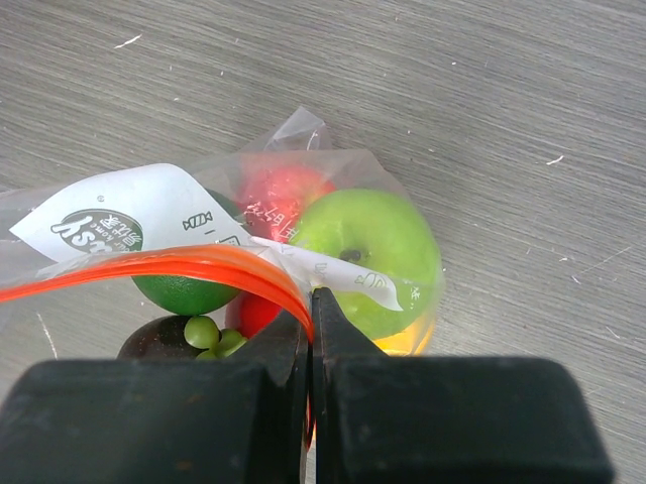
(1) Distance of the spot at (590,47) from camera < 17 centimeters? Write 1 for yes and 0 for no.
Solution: 0
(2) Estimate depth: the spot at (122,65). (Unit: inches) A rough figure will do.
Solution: 12 inches
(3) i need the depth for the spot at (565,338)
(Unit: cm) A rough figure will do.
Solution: 29 centimeters
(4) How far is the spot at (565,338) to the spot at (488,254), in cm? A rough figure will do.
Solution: 9 centimeters
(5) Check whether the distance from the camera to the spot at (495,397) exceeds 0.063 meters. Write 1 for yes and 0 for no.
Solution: 0
